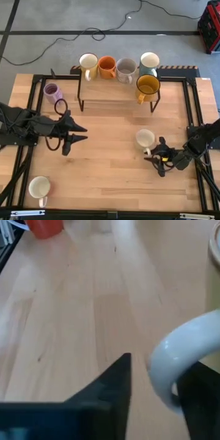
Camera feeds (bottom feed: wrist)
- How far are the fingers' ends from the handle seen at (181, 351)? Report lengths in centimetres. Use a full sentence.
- The Euclidean distance from the gripper fingertips to the handle seen at (181, 351) is 3.7 cm.
